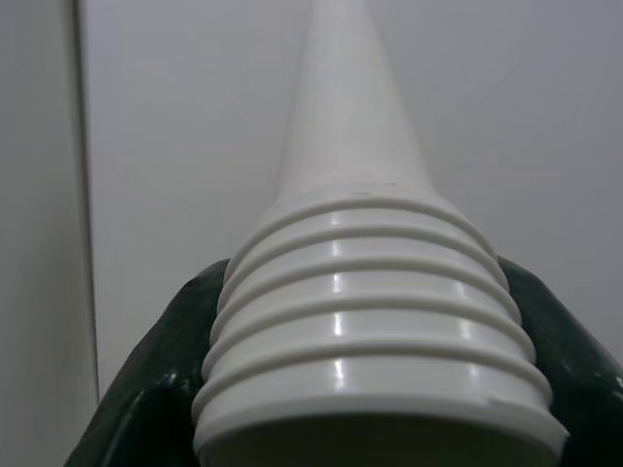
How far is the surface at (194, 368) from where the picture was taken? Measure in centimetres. 6.0
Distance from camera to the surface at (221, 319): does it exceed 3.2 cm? Yep.
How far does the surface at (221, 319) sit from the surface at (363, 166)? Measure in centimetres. 3.4
